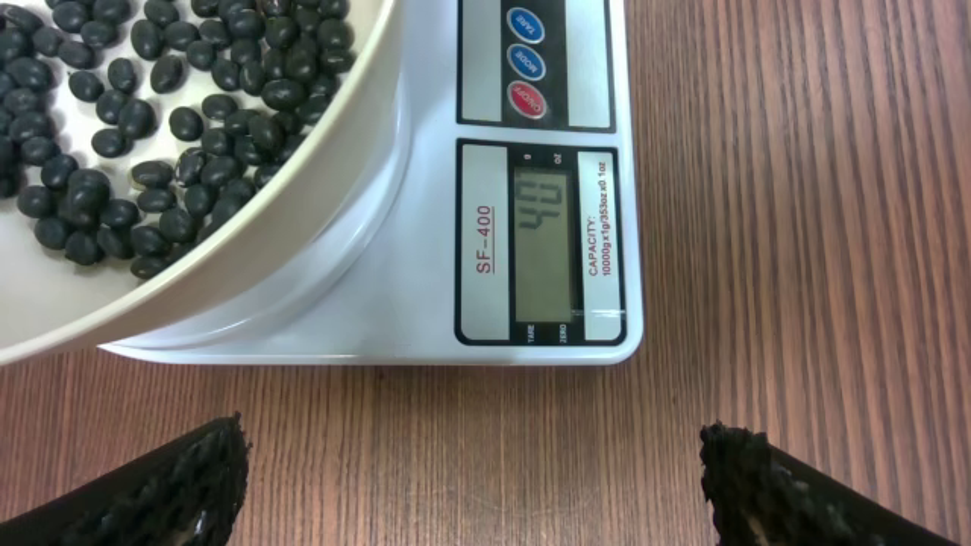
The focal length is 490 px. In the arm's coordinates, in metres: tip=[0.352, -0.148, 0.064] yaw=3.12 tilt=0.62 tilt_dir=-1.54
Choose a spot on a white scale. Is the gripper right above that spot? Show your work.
White scale: at (471, 267)
Going straight down, the gripper lands at: (490, 406)
Gap right in the picture ~ -0.006 m
Gap up in the picture ~ 0.045 m
Picture right, in the arm's axes = (cos(yaw), sin(yaw)) = (cos(3.12), sin(3.12)) = (-1.000, 0.022)
Picture up, in the arm's axes = (-sin(yaw), cos(yaw)) = (-0.022, -1.000)
Move = gap right * picture right + gap up * picture up = -0.006 * (-1.000, 0.022) + 0.045 * (-0.022, -1.000) = (0.005, -0.045) m
Target = tip + move = (0.352, -0.148) + (0.005, -0.045) = (0.357, -0.193) m
Length of the move = sqrt(0.005**2 + (-0.045)**2) = 0.045 m
Lined up (within 0.02 m)? 0.045 >= 0.02, so no
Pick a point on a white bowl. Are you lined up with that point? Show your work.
White bowl: at (72, 305)
Going straight down, the gripper lands at: (490, 406)
Gap right in the picture ~ -0.109 m
Gap up in the picture ~ 0.030 m
Picture right, in the arm's axes = (cos(yaw), sin(yaw)) = (cos(3.12), sin(3.12)) = (-1.000, 0.022)
Picture up, in the arm's axes = (-sin(yaw), cos(yaw)) = (-0.022, -1.000)
Move = gap right * picture right + gap up * picture up = -0.109 * (-1.000, 0.022) + 0.030 * (-0.022, -1.000) = (0.108, -0.032) m
Target = tip + move = (0.352, -0.148) + (0.108, -0.032) = (0.460, -0.180) m
Length of the move = sqrt(0.108**2 + (-0.032)**2) = 0.113 m
Lined up (within 0.02 m)? 0.113 >= 0.02, so no
